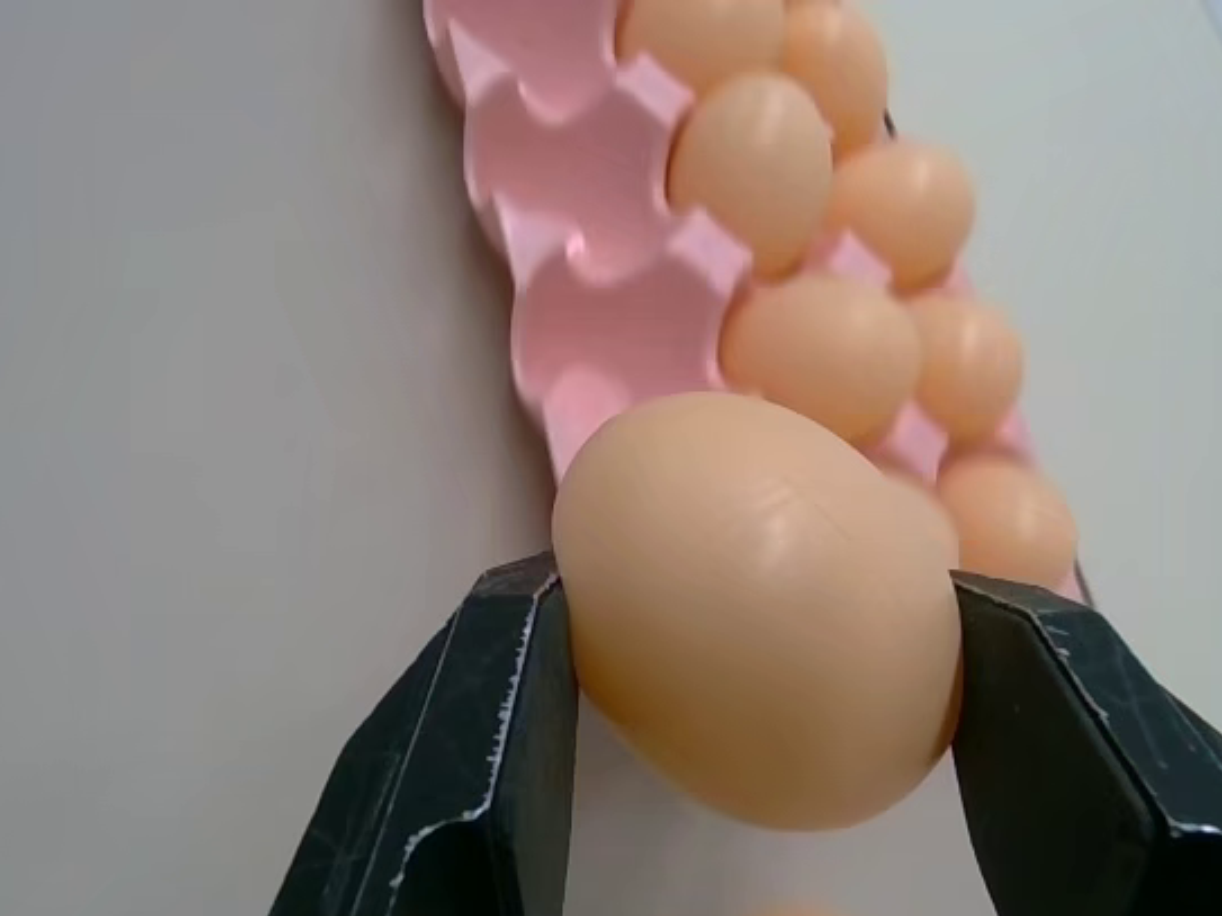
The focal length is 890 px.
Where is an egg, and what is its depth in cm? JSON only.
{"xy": [759, 604], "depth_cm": 8.2}
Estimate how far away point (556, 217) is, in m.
0.184
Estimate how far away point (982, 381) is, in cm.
21.0
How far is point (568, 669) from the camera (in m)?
0.089
